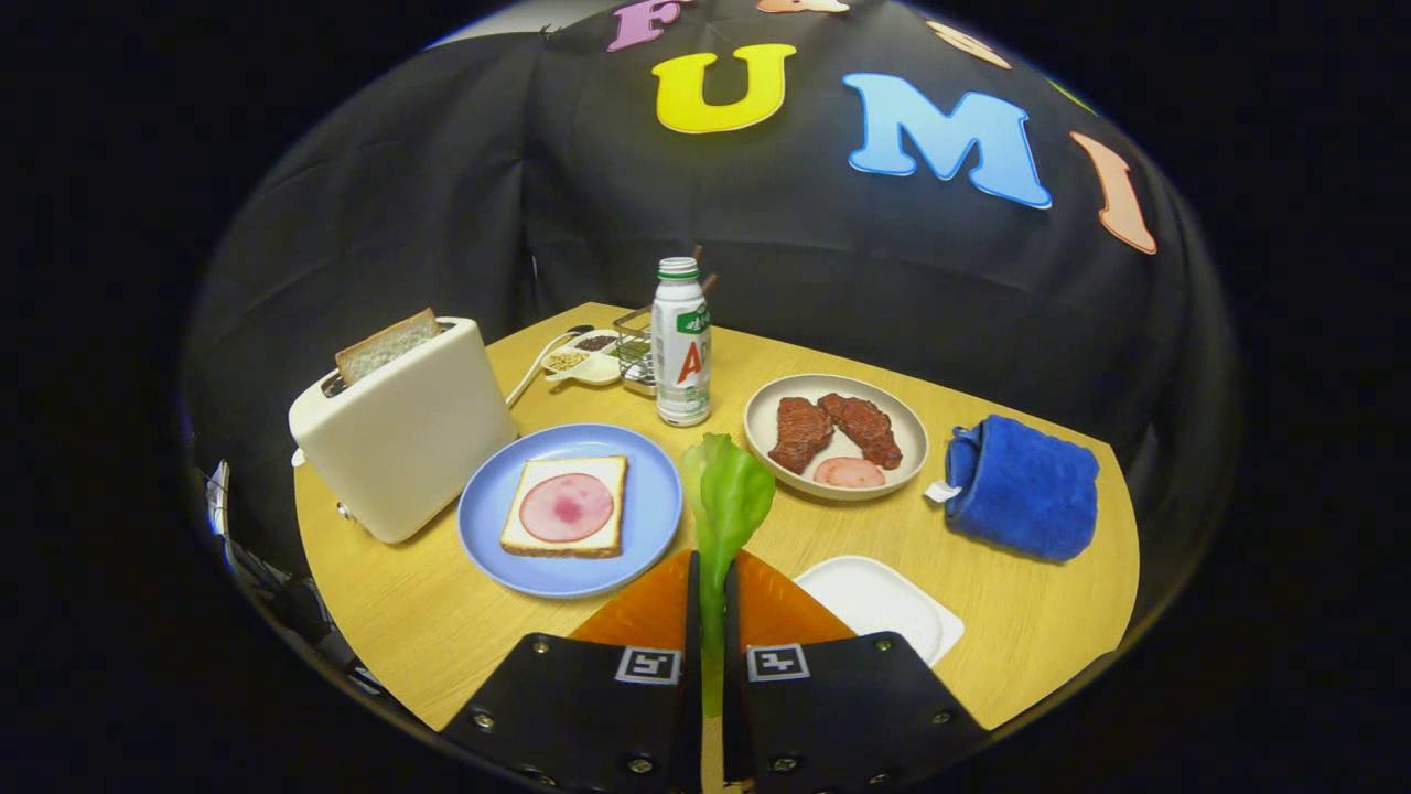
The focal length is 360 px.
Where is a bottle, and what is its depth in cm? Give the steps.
Location: (681, 342)
Opposite edges: (652, 343), (710, 339)
Size in pixels = √((710 − 652)² + (343 − 339)²) = 58 px
Physical size ≈ 6.1 cm
Depth = focal length × physical size / size in pixels = 360 × 6.1 / 58 = 37.9 cm
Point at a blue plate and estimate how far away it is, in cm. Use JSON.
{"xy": [649, 519], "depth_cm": 27.4}
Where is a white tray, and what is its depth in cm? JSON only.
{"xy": [882, 607], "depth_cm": 19.4}
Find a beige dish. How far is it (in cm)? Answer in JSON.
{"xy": [761, 426], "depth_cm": 39.7}
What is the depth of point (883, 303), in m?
0.548
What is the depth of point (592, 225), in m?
0.712
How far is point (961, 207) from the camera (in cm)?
37.6
